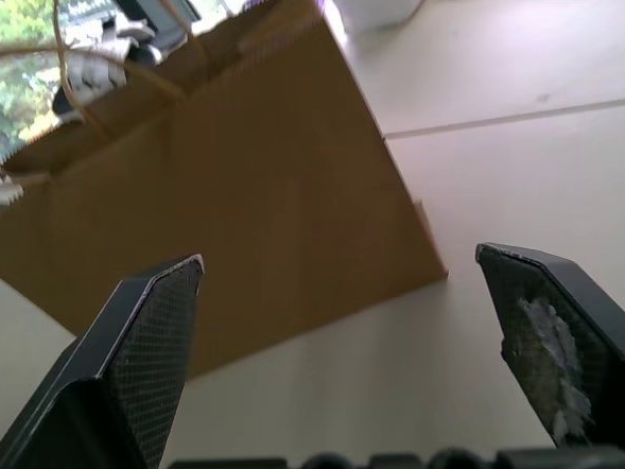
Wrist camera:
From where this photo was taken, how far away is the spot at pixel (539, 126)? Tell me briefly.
Depth: 0.263 m.

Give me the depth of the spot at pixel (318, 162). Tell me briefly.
0.187 m from the camera.

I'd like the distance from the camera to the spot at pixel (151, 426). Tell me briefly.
0.071 m or so.

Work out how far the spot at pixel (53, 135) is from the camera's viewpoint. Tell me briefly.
Depth: 0.231 m.

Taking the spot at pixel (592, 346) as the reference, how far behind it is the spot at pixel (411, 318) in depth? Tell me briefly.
0.162 m, approximately.

